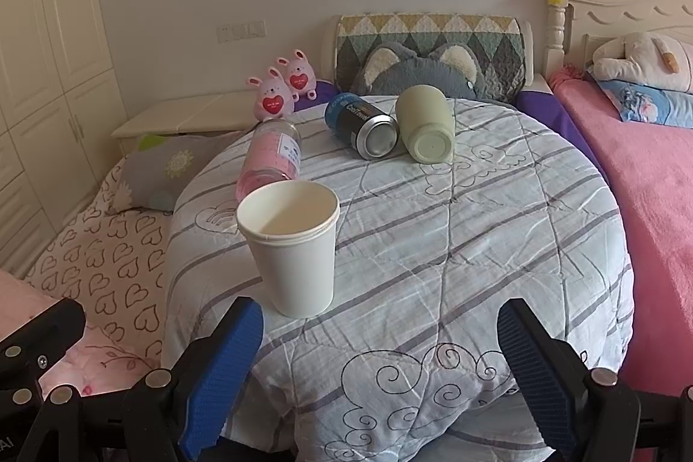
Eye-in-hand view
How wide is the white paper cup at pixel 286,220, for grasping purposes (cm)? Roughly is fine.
approx. 6 centimetres

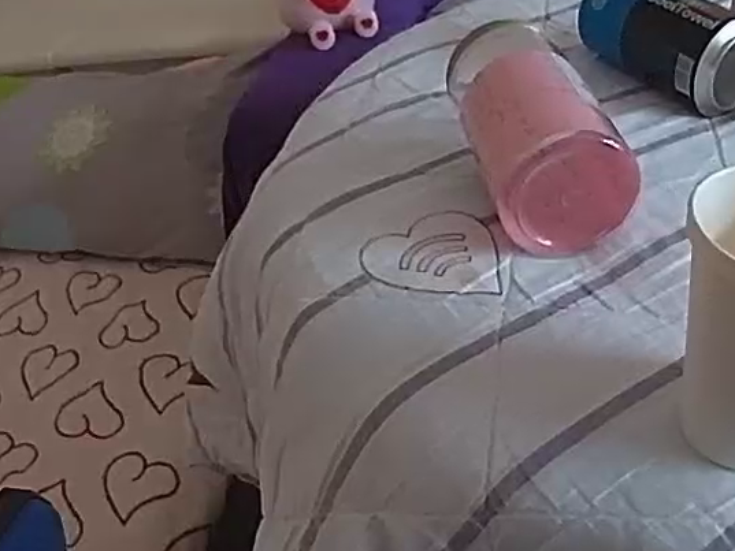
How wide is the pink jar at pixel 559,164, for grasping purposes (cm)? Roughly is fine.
approx. 6 centimetres

